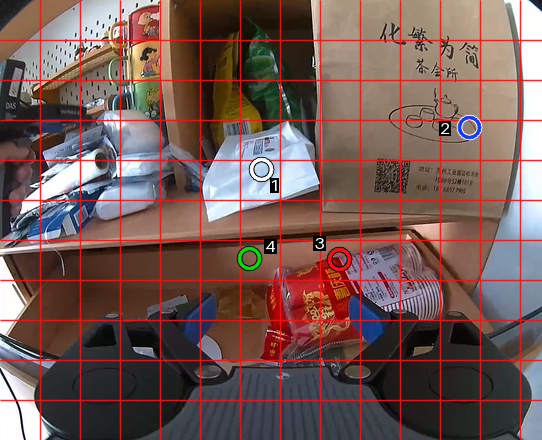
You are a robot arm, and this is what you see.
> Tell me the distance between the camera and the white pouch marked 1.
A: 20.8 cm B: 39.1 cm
A
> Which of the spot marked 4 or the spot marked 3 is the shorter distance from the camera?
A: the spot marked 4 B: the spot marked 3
B
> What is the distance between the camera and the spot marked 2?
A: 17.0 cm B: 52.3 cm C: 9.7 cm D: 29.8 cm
A
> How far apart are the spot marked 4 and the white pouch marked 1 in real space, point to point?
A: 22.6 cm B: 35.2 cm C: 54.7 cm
A
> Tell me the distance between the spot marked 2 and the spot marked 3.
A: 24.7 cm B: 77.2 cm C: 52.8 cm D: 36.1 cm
A
